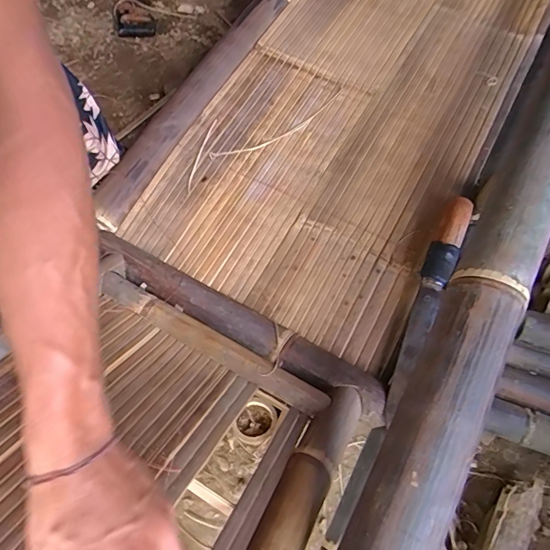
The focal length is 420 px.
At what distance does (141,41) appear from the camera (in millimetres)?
1225

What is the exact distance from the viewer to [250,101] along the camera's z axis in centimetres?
71.4

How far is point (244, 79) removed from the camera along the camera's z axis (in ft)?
2.391

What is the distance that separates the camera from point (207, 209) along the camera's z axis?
2.097 ft

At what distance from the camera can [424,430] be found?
352 millimetres

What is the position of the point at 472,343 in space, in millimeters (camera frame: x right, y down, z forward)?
(175, 60, 376)

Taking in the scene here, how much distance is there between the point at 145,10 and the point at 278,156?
910mm

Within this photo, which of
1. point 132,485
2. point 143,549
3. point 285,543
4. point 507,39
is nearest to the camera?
point 143,549

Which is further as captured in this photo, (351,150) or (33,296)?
(351,150)

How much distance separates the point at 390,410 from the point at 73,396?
36.6 centimetres

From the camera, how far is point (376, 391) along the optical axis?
509 mm

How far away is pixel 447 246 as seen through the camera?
56.1 centimetres

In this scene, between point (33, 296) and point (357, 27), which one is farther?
point (357, 27)

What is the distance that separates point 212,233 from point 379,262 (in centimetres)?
24.3

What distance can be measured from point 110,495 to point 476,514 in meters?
0.723

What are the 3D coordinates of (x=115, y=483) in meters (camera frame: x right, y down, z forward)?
(-0.094, 0.123, 0.251)

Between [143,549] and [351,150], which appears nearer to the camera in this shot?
[143,549]

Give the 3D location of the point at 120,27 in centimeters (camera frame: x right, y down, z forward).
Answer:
(-45.1, -72.3, 124.2)

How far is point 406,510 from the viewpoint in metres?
0.330

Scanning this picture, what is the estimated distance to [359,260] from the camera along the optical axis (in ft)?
1.951

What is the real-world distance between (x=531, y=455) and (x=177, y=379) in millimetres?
660

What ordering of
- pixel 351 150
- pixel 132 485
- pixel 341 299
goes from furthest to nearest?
pixel 351 150 → pixel 341 299 → pixel 132 485

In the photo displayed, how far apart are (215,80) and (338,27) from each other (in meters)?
0.256
